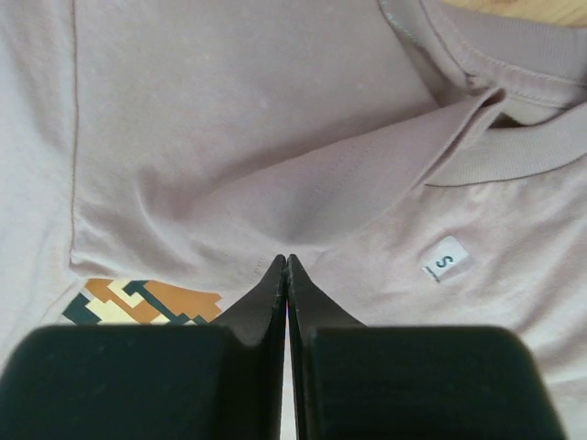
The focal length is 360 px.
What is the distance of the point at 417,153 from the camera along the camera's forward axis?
125 mm

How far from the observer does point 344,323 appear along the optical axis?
84 mm

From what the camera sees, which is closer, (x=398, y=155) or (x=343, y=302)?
(x=398, y=155)

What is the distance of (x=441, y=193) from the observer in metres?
0.149

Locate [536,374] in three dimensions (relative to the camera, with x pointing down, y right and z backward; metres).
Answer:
(0.014, 0.022, -0.031)

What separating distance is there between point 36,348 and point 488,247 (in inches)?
6.64

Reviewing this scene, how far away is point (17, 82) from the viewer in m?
0.159

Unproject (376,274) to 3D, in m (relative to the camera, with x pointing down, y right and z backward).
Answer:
(0.028, 0.043, -0.176)

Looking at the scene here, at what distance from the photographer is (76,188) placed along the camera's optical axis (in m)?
0.176

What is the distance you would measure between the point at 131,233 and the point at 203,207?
0.151 feet

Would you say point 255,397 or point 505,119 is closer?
point 255,397

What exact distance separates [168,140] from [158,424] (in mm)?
144

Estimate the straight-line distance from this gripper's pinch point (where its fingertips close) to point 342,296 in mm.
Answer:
51

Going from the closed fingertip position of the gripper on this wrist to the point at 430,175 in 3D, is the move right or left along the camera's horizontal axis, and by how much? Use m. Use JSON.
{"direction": "right", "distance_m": 0.053}

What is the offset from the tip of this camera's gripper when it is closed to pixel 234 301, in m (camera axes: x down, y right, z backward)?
(0.026, -0.030, -0.049)

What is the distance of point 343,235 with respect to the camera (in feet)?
0.480

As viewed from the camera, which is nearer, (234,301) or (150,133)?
(150,133)

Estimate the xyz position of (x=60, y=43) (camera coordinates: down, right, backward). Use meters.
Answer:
(-0.072, -0.094, -0.145)

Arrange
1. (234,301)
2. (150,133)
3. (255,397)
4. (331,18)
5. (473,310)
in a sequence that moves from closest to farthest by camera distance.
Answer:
(255,397), (331,18), (150,133), (473,310), (234,301)

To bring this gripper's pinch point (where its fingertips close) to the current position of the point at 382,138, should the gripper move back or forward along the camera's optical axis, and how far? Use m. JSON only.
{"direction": "back", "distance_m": 0.019}

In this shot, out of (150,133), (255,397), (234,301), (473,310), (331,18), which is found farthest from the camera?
(234,301)

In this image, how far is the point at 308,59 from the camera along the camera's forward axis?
132 mm

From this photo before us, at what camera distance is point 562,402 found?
0.614ft

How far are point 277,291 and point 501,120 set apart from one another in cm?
10.3

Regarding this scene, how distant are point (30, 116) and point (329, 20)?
143 millimetres

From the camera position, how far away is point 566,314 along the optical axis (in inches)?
6.56

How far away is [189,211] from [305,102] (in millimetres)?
71
